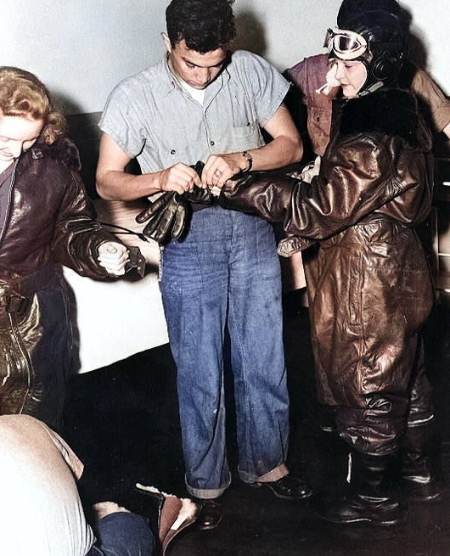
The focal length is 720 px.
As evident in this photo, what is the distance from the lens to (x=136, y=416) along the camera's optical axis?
409 centimetres

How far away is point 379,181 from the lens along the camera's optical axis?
261 centimetres

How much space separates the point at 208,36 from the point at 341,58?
517mm

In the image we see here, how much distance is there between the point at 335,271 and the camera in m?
2.85

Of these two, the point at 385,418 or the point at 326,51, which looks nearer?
the point at 385,418

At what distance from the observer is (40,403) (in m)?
2.83

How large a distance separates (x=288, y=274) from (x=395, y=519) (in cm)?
193

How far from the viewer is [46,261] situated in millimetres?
2838

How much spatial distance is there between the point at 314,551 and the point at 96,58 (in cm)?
283

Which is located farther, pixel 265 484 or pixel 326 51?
pixel 326 51

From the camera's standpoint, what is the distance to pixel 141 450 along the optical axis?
3.73 m

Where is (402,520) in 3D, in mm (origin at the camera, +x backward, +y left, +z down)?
(-2983, -740, 1015)

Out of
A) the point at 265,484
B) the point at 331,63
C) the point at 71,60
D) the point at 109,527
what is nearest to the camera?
the point at 109,527

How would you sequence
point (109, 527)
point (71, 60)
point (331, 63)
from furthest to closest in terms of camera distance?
point (71, 60), point (331, 63), point (109, 527)

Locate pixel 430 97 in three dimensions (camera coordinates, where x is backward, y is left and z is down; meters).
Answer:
(-3.40, -0.98, -0.86)

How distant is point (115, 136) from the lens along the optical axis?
282 cm

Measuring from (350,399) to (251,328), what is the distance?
50 cm

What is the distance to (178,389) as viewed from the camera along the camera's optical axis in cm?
304

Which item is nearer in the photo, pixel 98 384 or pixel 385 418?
pixel 385 418

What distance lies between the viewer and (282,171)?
3.46m

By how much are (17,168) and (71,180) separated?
0.25 m

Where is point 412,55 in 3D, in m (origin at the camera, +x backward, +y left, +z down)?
(-4.37, -1.14, -1.35)

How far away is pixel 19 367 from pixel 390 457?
1515mm
